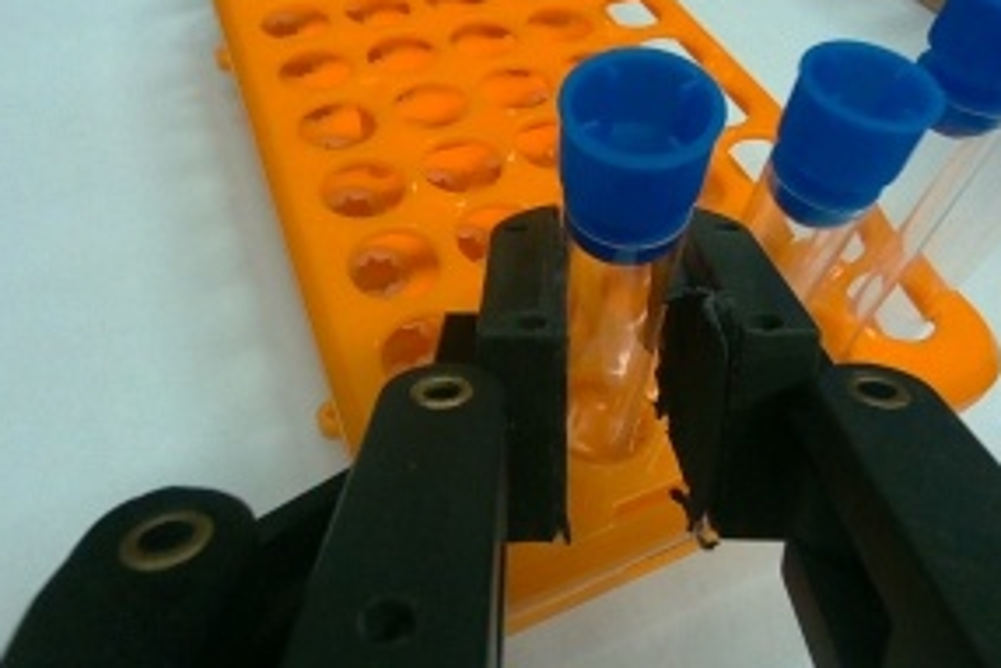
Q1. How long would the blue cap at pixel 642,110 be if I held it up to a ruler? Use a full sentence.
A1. The object referred to as the blue cap at pixel 642,110 is roughly 20 millimetres long.

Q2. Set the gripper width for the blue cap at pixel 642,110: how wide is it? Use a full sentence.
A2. To grasp the blue cap at pixel 642,110, the gripper must open about 13 millimetres.

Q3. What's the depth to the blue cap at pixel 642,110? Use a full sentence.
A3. Measured from the camera, the blue cap at pixel 642,110 is 70 millimetres away.

